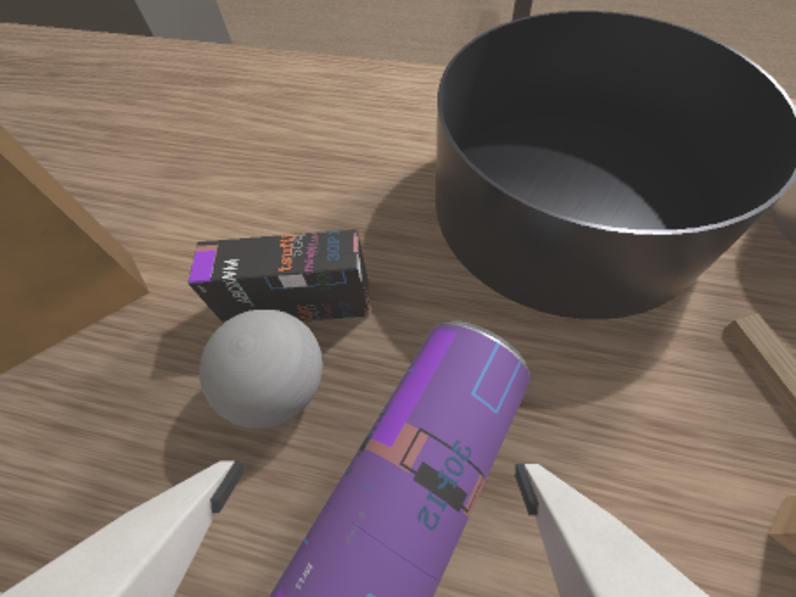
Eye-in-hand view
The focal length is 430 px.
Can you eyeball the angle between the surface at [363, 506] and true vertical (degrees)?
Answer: 69
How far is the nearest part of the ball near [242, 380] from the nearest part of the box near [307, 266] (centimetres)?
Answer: 1.0
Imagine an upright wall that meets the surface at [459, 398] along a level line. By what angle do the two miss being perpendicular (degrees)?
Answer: 7
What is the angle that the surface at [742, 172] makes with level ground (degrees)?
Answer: 90
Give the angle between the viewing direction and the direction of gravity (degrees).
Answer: 30
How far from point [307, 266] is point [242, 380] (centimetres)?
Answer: 6.2
